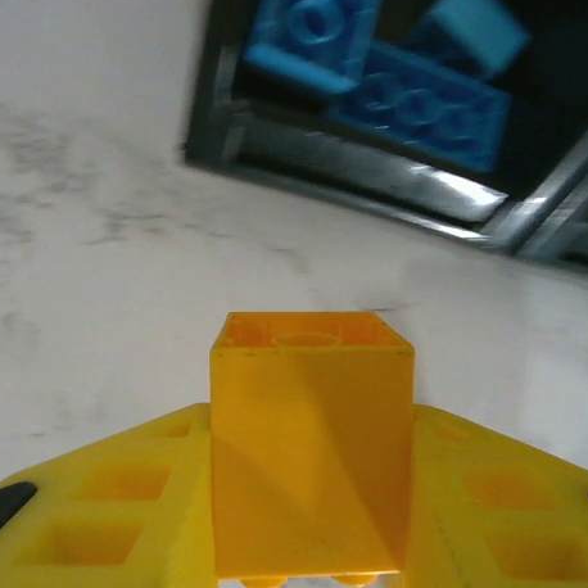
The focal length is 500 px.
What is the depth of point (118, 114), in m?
0.180
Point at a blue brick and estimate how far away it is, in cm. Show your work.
Pixel: (312, 32)
Opposite edges: (260, 6), (370, 38)
Apparent size = sqrt((370 - 260)^2 + (38 - 6)^2) = 115 px
True size ≈ 3.4 cm
Distance = focal length * true size / apparent size = 500 * 3.4 / 115 = 14.8 cm
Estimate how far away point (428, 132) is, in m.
0.184
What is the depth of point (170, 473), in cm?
6.9
